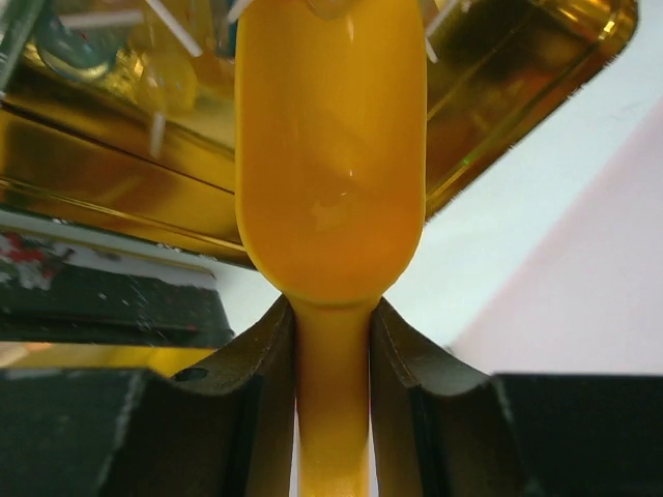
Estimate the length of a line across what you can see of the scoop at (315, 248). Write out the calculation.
Real size: about 4.8 cm
Opposite edges: (247, 248), (414, 248)
Apparent size = 414 - 247 = 167 px
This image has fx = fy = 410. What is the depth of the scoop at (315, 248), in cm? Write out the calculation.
Distance from the camera = focal length * real size / apparent size = 410 * 4.8 / 167 = 11.8 cm
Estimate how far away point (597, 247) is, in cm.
42.2
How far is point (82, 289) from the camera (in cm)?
17.3
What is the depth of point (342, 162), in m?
0.11
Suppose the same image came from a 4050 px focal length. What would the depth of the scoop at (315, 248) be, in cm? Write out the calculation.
Distance from the camera = focal length * real size / apparent size = 4050 * 4.8 / 167 = 116.4 cm
